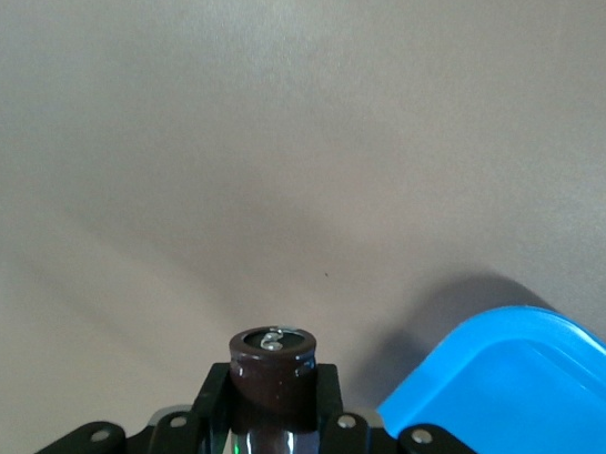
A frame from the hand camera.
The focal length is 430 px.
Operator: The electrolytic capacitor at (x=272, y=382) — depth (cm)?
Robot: 13.1 cm
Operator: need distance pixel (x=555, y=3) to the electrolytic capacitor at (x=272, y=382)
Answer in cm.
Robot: 19.4 cm
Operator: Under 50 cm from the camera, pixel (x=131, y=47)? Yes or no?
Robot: yes
